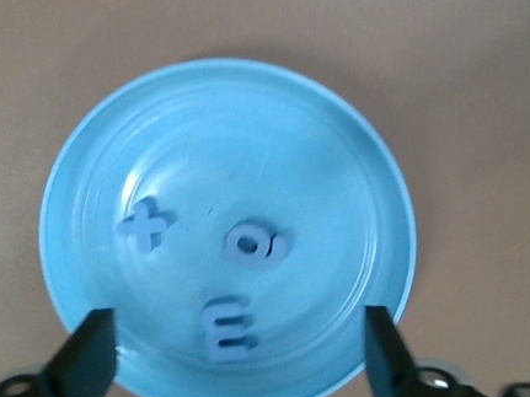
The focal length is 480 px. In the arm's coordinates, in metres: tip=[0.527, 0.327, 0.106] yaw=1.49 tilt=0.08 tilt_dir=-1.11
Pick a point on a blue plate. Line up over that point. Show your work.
Blue plate: at (225, 205)
Going straight down, the gripper lands at: (262, 226)
Offset right in the picture ≈ -0.021 m
Offset up in the picture ≈ 0.010 m
Picture right, in the arm's axes = (cos(yaw), sin(yaw)) = (cos(1.49), sin(1.49)) = (0.081, 0.997)
Picture up, in the arm's axes = (-sin(yaw), cos(yaw)) = (-0.997, 0.081)
Move = offset right × picture right + offset up × picture up = -0.021 × (0.081, 0.997) + 0.010 × (-0.997, 0.081) = (-0.012, -0.020) m
Goal = tip + move = (0.527, 0.327) + (-0.012, -0.020) = (0.515, 0.307) m
Distance to move = √((-0.012)² + (-0.020)²) = 0.023 m
Already lined up (within 0.02 m)? 0.023 ≥ 0.02, so no
